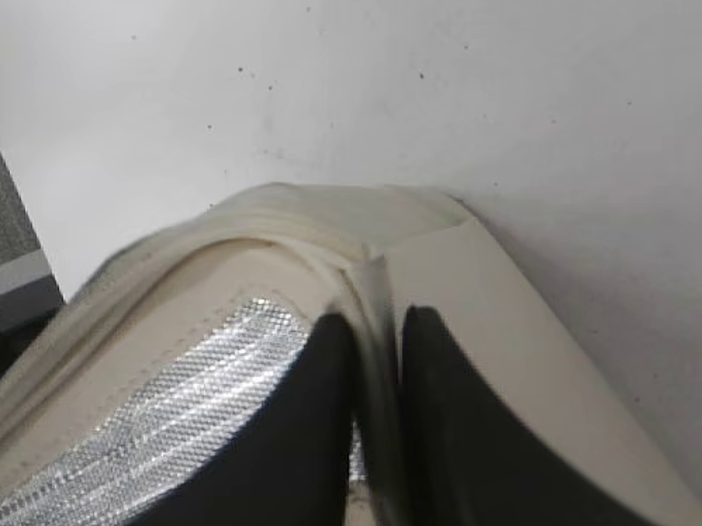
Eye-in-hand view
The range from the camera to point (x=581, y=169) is 22 centimetres.
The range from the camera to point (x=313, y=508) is 7 centimetres.
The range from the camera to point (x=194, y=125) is 29 centimetres.
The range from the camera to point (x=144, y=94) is 30 centimetres.
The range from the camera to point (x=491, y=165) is 23 centimetres.
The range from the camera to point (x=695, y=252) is 21 centimetres.
